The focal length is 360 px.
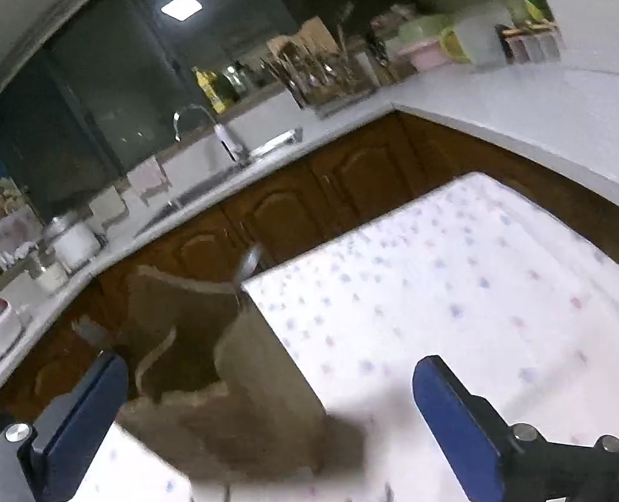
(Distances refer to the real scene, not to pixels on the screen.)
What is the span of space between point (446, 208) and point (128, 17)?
2.015m

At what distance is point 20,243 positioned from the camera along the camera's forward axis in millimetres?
1689

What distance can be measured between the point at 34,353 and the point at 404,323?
1.242 metres

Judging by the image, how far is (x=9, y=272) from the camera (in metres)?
1.418

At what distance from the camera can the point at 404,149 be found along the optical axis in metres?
1.194

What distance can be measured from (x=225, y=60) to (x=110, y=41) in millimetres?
724

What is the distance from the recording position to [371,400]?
280mm

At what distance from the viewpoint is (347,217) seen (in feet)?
4.261

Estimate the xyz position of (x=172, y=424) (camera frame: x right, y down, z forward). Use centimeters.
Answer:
(-9.5, 12.5, 22.5)

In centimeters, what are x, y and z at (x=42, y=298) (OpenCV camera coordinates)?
(-132.8, 24.1, 144.3)

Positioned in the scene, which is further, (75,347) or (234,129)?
(234,129)

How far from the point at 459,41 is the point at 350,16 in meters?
0.967

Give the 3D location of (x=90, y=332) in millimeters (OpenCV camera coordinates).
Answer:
(-185, 71, 263)

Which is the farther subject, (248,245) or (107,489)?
(248,245)

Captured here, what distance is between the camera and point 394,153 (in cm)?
119.9

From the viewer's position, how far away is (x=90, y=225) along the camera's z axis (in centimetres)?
184.6

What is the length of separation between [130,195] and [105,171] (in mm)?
326

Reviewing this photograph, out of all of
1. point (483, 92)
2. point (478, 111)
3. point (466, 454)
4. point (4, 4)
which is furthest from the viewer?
point (4, 4)

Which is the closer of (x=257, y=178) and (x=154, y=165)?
(x=257, y=178)

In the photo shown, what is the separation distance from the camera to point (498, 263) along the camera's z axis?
33.3 cm

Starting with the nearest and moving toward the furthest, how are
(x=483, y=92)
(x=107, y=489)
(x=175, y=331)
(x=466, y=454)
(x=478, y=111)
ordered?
(x=466, y=454)
(x=175, y=331)
(x=107, y=489)
(x=478, y=111)
(x=483, y=92)

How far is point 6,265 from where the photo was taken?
1.431 meters

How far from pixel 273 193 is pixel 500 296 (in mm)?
1038
